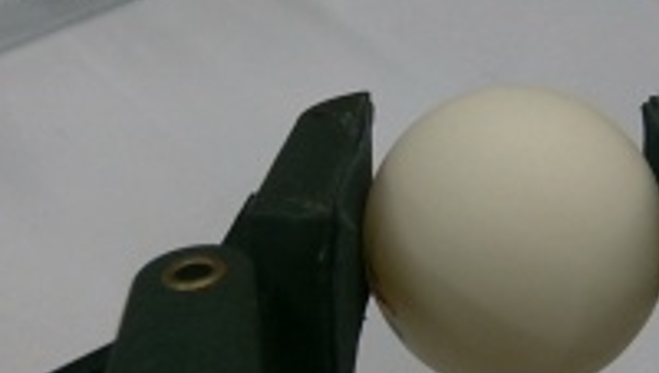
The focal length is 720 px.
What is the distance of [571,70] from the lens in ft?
1.112

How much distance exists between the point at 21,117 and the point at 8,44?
0.165 ft

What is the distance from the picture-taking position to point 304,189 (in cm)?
7.9

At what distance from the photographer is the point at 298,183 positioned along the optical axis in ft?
0.264

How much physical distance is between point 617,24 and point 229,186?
223 millimetres

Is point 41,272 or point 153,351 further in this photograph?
point 41,272

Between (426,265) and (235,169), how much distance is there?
0.226 m

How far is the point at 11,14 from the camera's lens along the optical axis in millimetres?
365

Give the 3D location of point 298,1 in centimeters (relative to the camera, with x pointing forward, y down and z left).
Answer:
(37.5, -9.7, 1.6)

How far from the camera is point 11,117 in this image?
32.1cm

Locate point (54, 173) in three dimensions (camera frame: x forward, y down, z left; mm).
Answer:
(302, -6, 105)

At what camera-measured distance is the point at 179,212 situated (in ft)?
0.946

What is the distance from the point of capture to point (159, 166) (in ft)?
0.994

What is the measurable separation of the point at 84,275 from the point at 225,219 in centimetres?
5.1

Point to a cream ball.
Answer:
(512, 232)

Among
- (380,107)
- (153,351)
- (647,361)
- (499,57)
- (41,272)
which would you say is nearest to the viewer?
(153,351)

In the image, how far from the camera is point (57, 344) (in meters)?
0.255

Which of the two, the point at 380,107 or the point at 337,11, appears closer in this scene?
the point at 380,107
